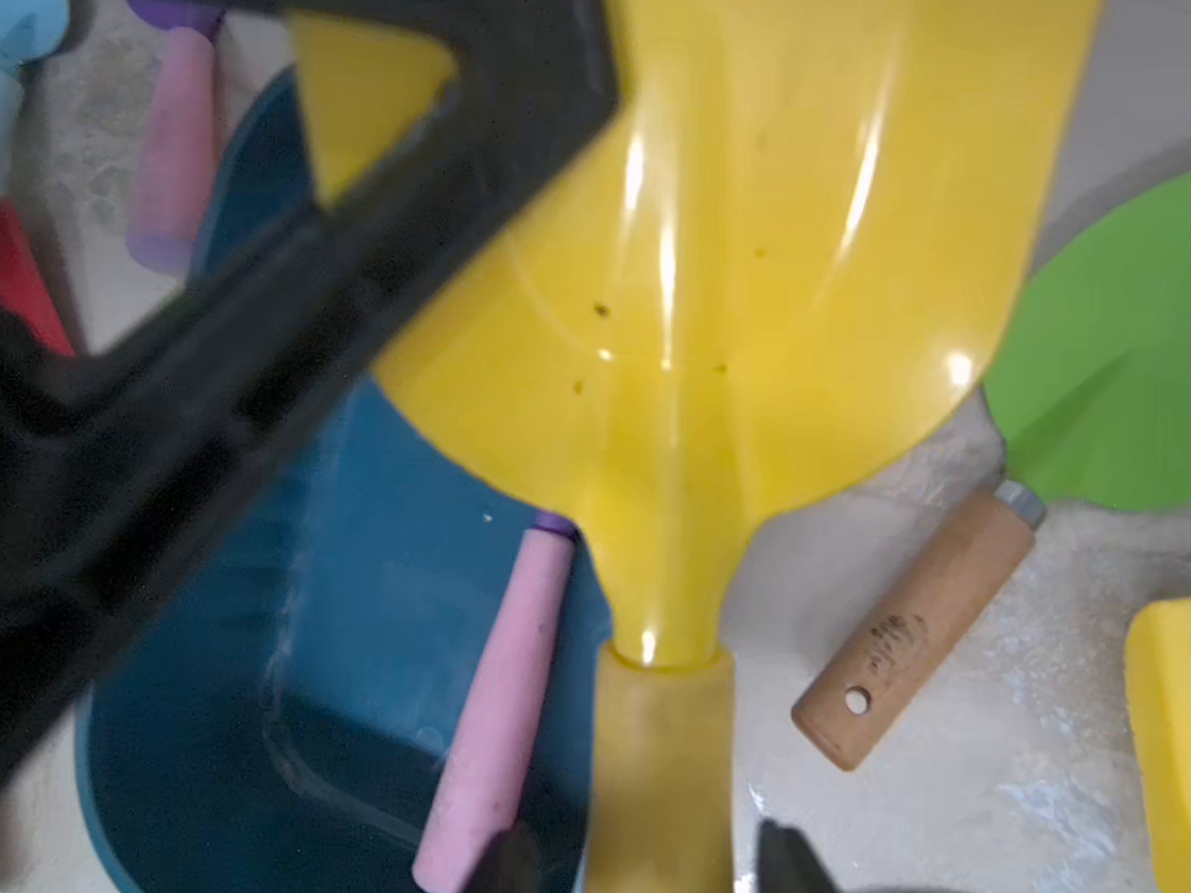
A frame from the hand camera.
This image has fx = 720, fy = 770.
**Question:** If the image were rotated a full 360 degrees, which side would the wooden handle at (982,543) be on, right or left?
**Answer:** right

**Question:** To slide the wooden handle toward the centre of the photo, which side of it should you push on, left or right?
**Answer:** right

